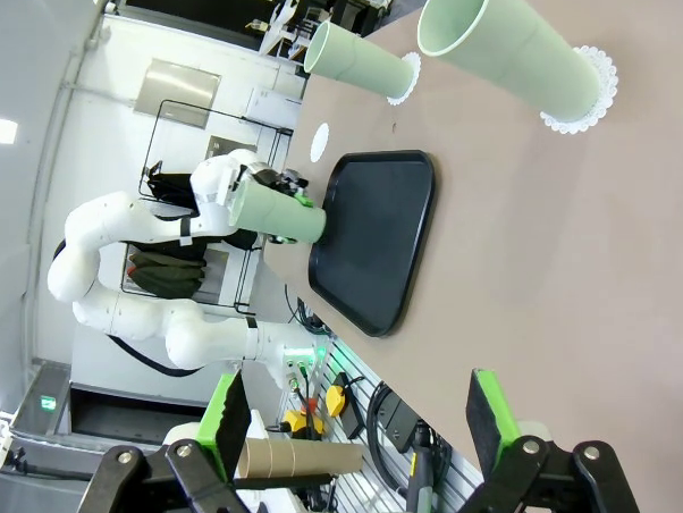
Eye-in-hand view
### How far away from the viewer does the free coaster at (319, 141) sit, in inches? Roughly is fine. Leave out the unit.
37

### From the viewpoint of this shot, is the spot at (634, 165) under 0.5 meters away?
yes

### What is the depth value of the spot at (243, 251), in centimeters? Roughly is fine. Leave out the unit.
452

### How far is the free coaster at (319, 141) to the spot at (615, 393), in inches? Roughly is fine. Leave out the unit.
33

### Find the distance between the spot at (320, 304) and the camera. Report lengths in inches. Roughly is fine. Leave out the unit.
30

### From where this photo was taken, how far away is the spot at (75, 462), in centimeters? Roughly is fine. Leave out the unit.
272

